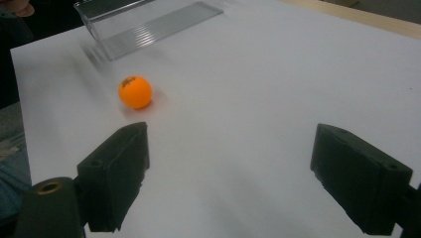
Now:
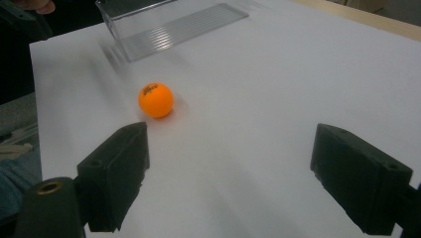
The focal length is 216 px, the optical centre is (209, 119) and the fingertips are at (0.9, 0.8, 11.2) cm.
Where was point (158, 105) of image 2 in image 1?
[137, 96]
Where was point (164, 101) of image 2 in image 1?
[142, 92]
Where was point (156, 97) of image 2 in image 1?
[135, 89]
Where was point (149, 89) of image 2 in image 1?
[127, 82]
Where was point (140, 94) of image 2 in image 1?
[119, 87]
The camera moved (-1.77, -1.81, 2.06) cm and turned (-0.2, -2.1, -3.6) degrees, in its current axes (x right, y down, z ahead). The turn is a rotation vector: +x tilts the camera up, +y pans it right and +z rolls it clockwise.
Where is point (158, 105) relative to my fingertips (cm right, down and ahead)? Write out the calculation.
In image 1: (137, 96)
Lens distortion: small
Corrected for the turn = (137, 96) rotated by (0.2, 2.1, 3.6) degrees = (147, 91)
Parallax in y = 91 − 105 = -14 px
Pixels from centre = 91 − 119 = -28 px
Depth = (focal length × move down − pixels from centre × move ahead) / parallax = (216 × (-1.81) − (-28) × 2.06) / (-14) = (-390.96 − (-57.68)) / (-14) = -333.28 / (-14) = 23.8 cm
Right of the camera = (x − centre x) × depth / focal length = (158 − 209) × 23.8 / 216 = -5.6 cm
Down from the camera = (y − centre y) × depth / focal length = (105 − 119) × 23.8 / 216 = -1.5 cm
From the fingertips = (right, down, depth) − fingertips = (-5.6, -1.5, 23.8) − (0.9, 0.8, 11.2) = (-6.5, -2.3, 12.6) cm
Would the fingertips close on that exact spot? no
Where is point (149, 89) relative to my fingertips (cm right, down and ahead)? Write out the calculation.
In image 1: (127, 82)
Lens distortion: small, but the point shifts too little to triangulate reliably
Estimated depth ≈ 23.3 cm
Right of the camera = (x − centre x) × depth / focal length = (149 − 209) × 23.3 / 216 = -6.5 cm
Down from the camera = (y − centre y) × depth / focal length = (89 − 119) × 23.3 / 216 = -3.2 cm
From the fingertips = (right, down, depth) − fingertips = (-6.5, -3.2, 23.3) − (0.9, 0.8, 11.2) = (-7.4, -4.0, 12.1) cm
Would the fingertips close on that exact spot? no
